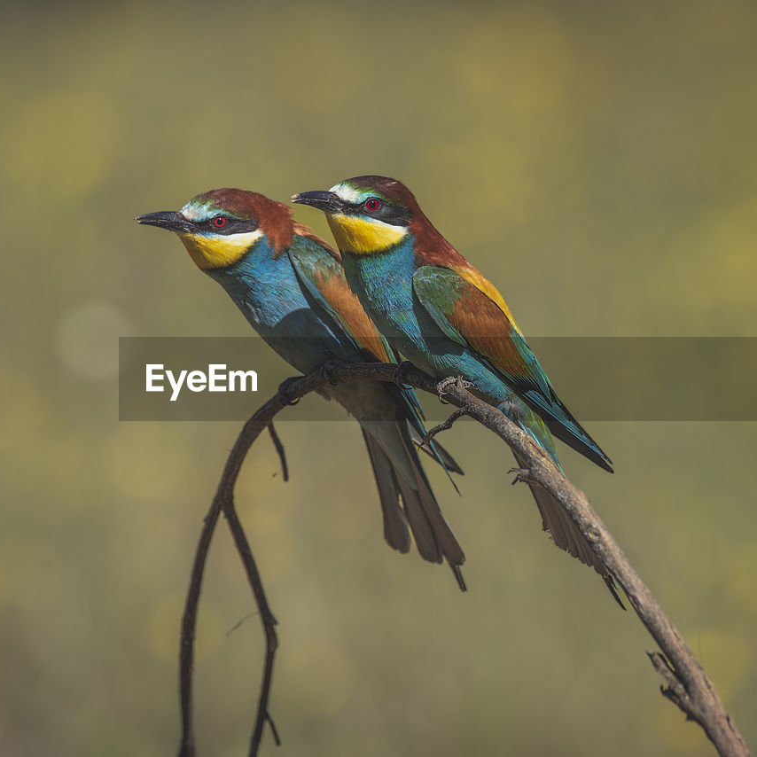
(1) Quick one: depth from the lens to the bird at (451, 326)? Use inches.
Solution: The picture puts the bird at (451, 326) at a depth of 26.0 inches.
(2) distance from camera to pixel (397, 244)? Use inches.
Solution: In this image, the depth of pixel (397, 244) is roughly 26.2 inches.
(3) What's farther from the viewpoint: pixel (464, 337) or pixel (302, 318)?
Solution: Of pixel (464, 337) and pixel (302, 318), the one farther from the camera is pixel (302, 318).
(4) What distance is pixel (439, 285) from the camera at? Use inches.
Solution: Pixel (439, 285) lies at roughly 26.0 inches from the camera.
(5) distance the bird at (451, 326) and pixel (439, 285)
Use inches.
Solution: In the real scene, the bird at (451, 326) and pixel (439, 285) are separated by 0.8 inches, point to point.
